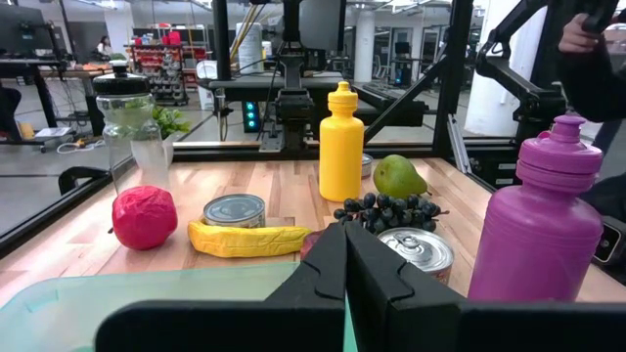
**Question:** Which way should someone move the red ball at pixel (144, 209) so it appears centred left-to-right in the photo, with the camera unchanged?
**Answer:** right

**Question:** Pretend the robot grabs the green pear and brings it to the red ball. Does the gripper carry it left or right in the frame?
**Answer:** left

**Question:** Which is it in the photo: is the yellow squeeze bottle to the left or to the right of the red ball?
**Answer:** right

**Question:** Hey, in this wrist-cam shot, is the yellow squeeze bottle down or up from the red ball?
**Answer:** up

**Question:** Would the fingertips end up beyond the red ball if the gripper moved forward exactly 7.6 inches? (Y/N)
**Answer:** N

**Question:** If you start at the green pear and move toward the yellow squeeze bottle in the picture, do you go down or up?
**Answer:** up

